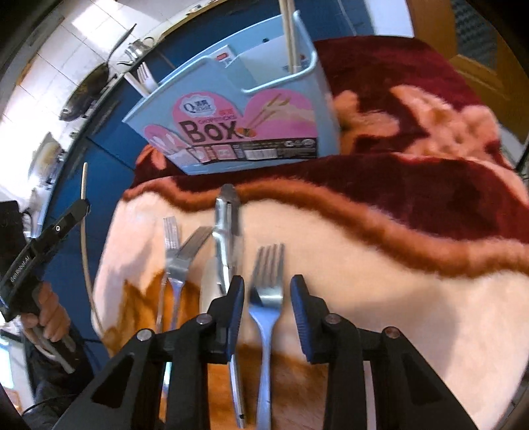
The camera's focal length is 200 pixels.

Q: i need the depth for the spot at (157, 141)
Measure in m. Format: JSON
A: {"value_m": 0.175}
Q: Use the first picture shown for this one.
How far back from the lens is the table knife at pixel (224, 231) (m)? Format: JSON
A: {"value_m": 0.152}
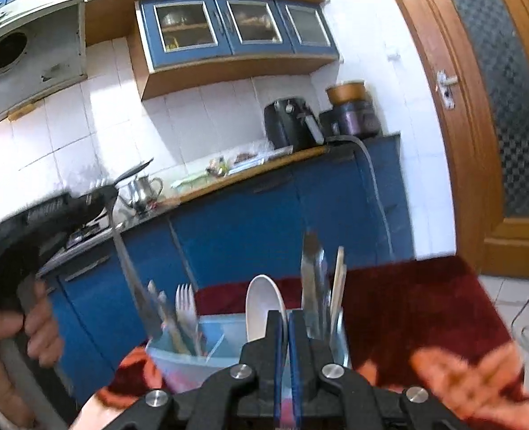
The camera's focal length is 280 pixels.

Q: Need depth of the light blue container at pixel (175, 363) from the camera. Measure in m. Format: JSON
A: {"value_m": 0.210}
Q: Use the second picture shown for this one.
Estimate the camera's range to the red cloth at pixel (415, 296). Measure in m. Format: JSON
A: {"value_m": 0.332}
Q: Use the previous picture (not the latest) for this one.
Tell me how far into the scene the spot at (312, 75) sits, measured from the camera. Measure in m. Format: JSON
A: {"value_m": 0.094}
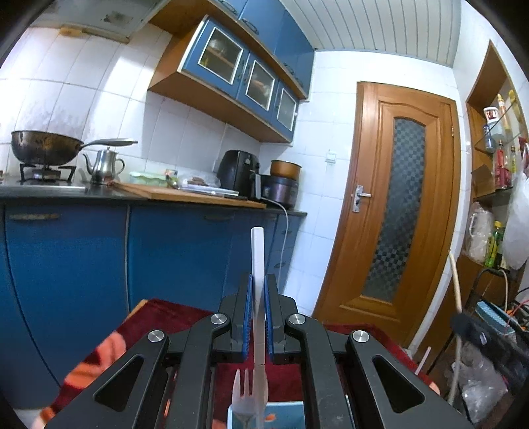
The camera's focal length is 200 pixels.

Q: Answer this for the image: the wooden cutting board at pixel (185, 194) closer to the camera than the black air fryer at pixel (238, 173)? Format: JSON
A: {"value": true}
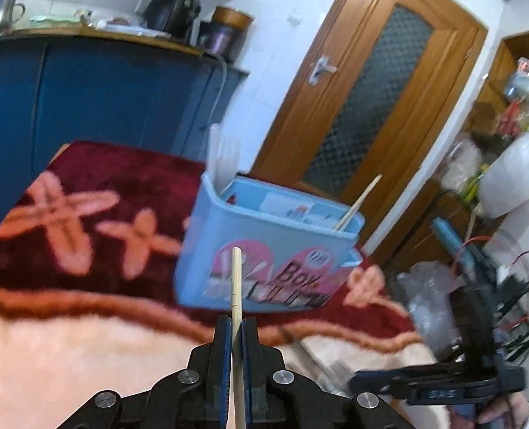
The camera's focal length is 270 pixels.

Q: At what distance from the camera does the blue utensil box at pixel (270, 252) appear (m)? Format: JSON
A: {"value_m": 0.220}
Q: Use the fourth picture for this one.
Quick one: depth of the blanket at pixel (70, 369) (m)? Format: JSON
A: {"value_m": 0.127}
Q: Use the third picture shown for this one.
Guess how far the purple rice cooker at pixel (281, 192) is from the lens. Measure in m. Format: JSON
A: {"value_m": 1.350}
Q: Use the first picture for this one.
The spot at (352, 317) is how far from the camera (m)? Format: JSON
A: {"value_m": 0.099}
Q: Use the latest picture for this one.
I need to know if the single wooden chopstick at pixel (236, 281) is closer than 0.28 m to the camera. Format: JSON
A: {"value": true}
